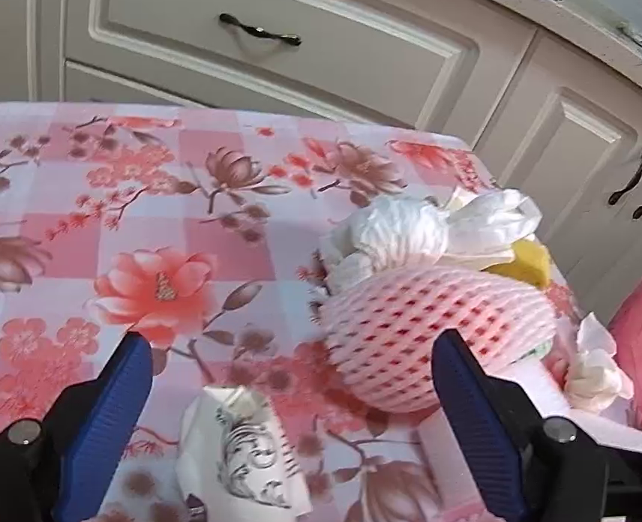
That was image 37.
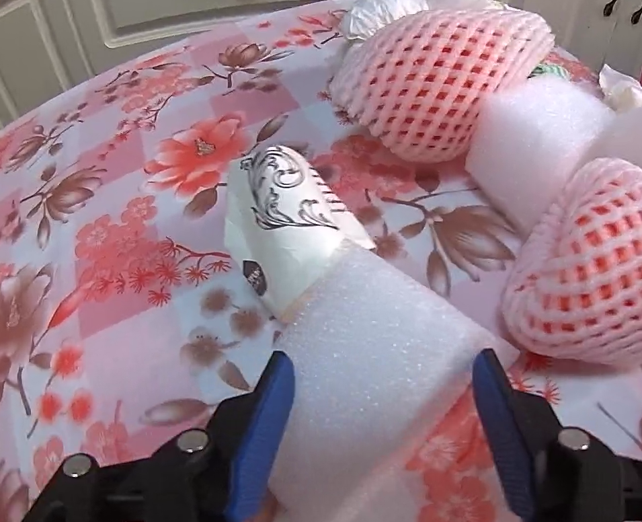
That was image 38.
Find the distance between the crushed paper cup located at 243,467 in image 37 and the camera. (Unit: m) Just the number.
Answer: 0.154
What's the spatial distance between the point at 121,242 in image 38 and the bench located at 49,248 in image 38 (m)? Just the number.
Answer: 0.061
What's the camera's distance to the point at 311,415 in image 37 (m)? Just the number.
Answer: 0.243
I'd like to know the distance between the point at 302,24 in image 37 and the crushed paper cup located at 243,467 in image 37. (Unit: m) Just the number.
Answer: 0.606
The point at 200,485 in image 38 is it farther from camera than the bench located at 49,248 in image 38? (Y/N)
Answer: N
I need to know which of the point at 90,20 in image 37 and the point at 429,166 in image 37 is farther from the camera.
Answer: point at 90,20 in image 37
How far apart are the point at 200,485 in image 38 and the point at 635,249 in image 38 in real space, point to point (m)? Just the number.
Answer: 0.143
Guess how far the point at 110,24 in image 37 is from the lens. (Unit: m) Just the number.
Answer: 0.650
